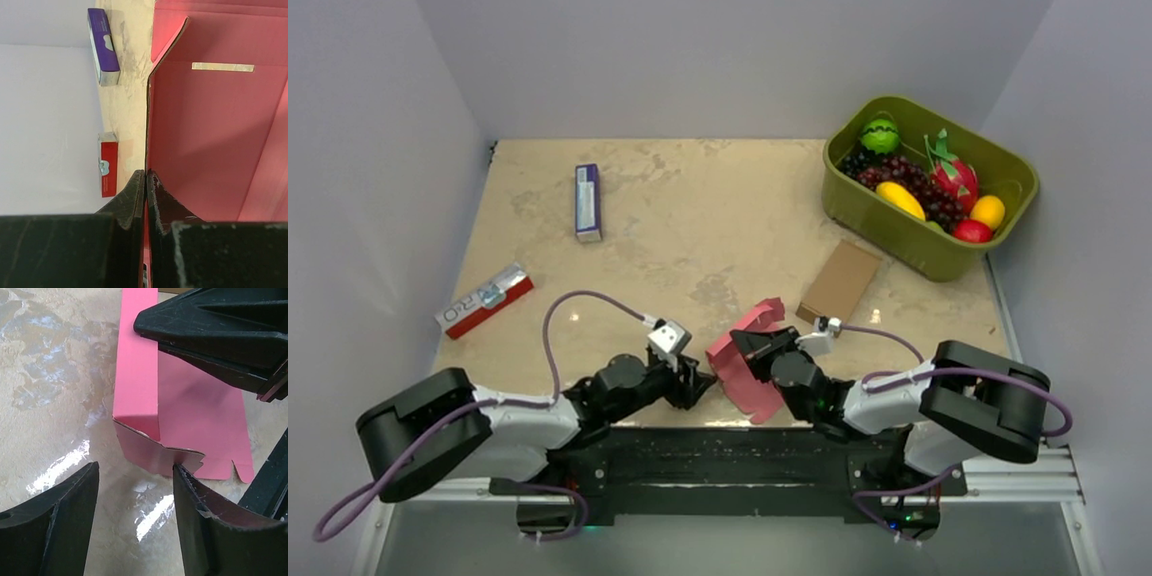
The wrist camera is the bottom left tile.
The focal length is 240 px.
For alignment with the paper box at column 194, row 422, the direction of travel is right.
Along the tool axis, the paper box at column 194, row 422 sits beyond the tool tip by 8 centimetres.
